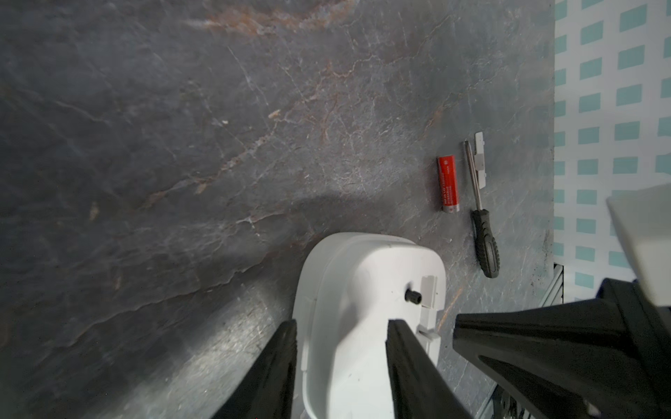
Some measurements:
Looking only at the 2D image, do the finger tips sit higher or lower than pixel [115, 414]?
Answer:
Higher
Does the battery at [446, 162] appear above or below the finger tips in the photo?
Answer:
Above
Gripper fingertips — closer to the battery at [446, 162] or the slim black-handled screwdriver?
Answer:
The battery
